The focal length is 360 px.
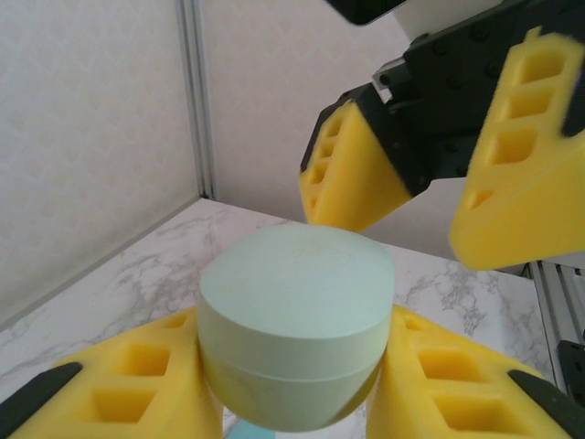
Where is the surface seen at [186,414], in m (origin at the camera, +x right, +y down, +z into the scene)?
(-0.016, 0.031, 0.055)

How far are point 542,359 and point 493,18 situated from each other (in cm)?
51.1

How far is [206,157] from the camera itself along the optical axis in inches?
34.12

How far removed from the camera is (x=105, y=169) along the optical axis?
0.64 m

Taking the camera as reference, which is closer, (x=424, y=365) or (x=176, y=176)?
(x=424, y=365)

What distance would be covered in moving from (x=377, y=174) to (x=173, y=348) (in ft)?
0.41

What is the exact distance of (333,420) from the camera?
0.210 ft

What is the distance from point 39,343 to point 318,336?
56.9 centimetres

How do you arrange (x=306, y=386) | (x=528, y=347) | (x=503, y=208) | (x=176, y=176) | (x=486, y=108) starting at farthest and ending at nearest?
1. (x=176, y=176)
2. (x=528, y=347)
3. (x=486, y=108)
4. (x=503, y=208)
5. (x=306, y=386)

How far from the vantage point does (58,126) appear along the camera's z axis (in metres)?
0.54

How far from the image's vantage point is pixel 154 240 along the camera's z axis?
2.303 ft

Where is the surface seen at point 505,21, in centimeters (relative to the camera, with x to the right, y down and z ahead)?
(7.3, -6.7, 11.9)

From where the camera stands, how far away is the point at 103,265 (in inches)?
24.78

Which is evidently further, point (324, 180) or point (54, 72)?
point (54, 72)

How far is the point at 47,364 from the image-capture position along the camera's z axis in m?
0.45

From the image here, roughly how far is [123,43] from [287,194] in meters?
0.44

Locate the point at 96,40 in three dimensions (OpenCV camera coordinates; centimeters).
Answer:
(-31.0, -28.4, 56.3)

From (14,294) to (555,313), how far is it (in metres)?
0.84

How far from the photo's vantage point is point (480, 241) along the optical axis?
3.53 inches

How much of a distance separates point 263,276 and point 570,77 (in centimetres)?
8.8

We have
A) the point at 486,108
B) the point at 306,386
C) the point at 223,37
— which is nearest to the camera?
the point at 306,386

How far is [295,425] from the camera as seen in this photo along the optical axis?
62 millimetres
